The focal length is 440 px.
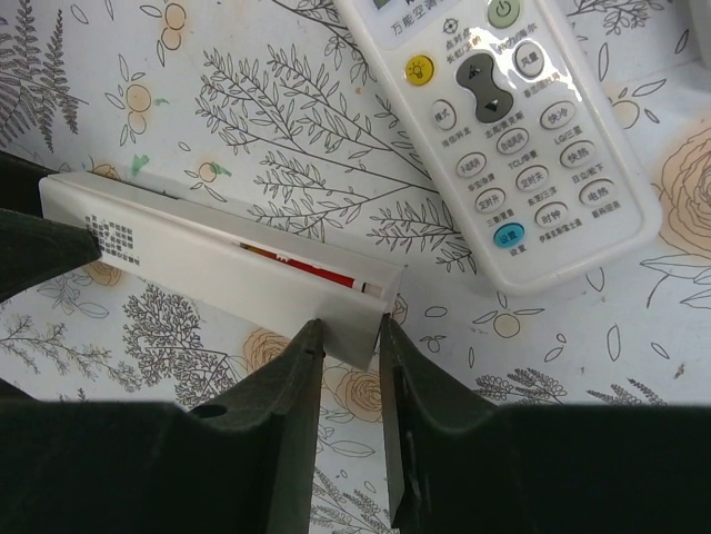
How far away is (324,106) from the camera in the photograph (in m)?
0.155

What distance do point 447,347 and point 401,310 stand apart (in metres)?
0.022

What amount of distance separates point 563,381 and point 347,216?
0.323ft

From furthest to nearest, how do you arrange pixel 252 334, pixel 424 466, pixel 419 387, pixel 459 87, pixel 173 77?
1. pixel 252 334
2. pixel 173 77
3. pixel 459 87
4. pixel 419 387
5. pixel 424 466

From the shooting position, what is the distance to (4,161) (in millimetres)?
174

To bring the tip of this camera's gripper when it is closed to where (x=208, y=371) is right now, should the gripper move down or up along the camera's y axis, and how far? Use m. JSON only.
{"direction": "down", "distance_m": 0.029}

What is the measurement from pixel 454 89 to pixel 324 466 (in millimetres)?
170

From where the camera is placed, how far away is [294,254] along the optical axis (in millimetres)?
154

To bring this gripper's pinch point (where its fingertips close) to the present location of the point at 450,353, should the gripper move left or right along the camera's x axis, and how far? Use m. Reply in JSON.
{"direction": "right", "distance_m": 0.037}

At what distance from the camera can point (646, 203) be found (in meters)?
0.112

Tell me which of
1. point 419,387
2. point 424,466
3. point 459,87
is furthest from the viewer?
point 459,87

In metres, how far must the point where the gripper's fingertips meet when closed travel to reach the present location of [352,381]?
0.045

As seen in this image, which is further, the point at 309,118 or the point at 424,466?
the point at 309,118

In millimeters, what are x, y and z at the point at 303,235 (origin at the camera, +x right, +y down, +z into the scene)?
(-21, -14, 173)

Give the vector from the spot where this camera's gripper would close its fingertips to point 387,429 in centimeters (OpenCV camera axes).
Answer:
(1.0, 2.4, -3.0)

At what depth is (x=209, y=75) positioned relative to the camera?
0.166 metres

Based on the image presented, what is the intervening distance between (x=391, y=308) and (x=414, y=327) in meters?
0.016

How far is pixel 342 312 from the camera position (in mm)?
146

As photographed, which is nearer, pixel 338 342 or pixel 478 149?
pixel 478 149

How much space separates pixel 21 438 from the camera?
3.3cm

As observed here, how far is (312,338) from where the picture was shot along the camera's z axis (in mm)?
122

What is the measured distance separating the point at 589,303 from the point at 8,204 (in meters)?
0.231

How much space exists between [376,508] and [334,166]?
0.508 feet

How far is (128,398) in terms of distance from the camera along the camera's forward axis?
237 mm

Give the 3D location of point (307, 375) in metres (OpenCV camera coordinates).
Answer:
(-0.011, 0.024, 0.100)

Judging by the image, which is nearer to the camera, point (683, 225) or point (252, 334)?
point (683, 225)

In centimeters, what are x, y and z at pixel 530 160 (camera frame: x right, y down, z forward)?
(4.7, -3.0, 11.8)
